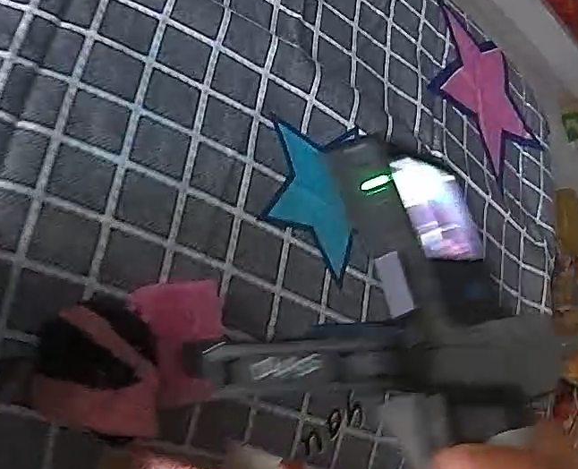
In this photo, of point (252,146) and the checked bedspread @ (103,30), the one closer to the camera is the checked bedspread @ (103,30).
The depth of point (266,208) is 38 cm.
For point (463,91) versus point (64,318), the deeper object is point (463,91).
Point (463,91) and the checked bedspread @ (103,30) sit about 41 cm from each other.
